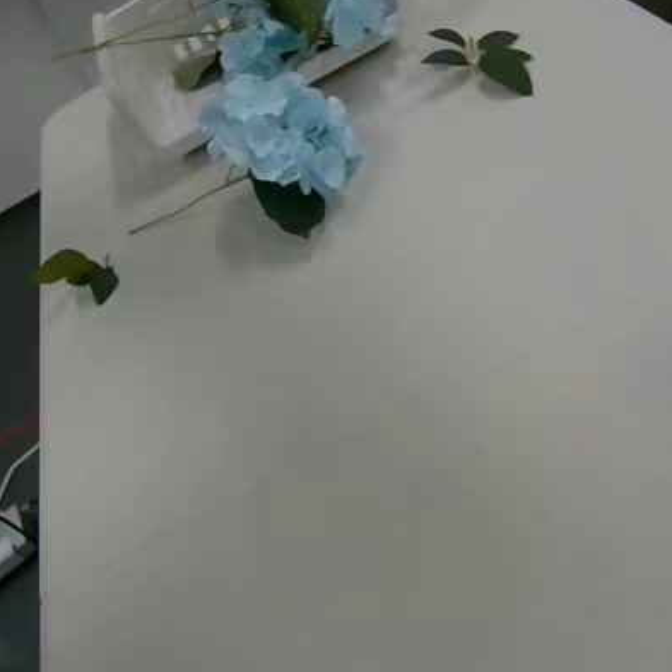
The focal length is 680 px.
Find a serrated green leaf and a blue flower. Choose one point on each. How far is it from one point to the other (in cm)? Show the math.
Serrated green leaf: pixel (291, 207), depth ≈ 67.0 cm
Blue flower: pixel (284, 129), depth ≈ 66.4 cm
Difference across the image ≈ 7.7 cm
Depth difference = 67.0 − 66.4 = 0.6 cm
Distance = √(difference across the image² + depth difference²) = √(7.7² + 0.6²) = 7.7 cm
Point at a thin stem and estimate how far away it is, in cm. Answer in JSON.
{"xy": [129, 231], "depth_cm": 80.3}
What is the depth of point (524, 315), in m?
0.518
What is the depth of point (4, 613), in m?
1.649
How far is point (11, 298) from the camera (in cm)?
240.8
